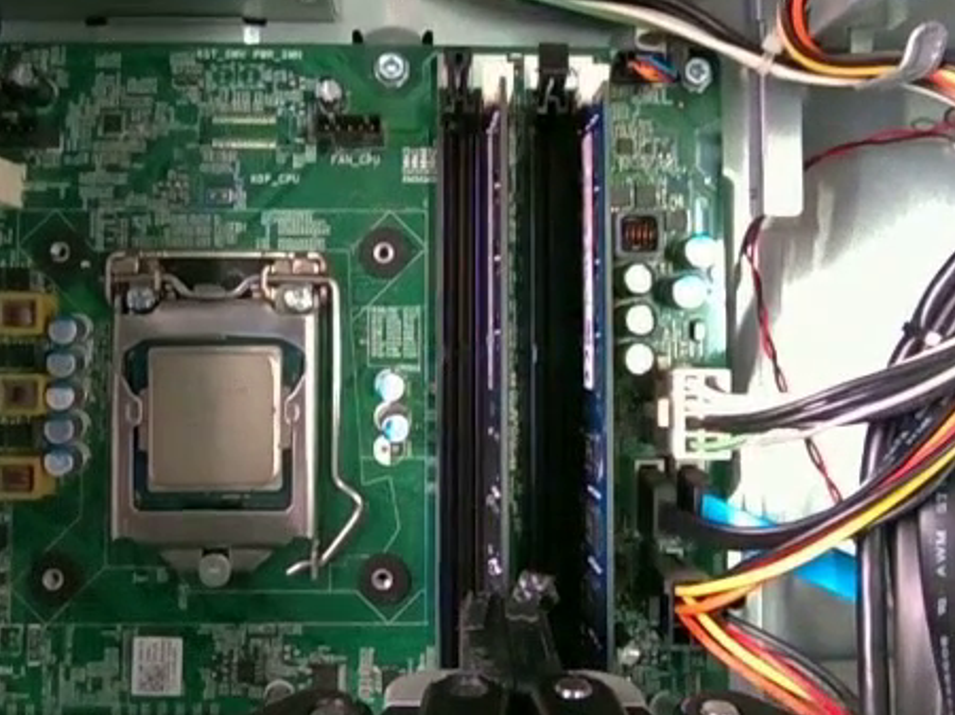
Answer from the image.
Question: Compared to 7 centimeters, is the processor socket wider?
Answer: no

Question: Camera-to-processor socket range?
Answer: 19 centimeters

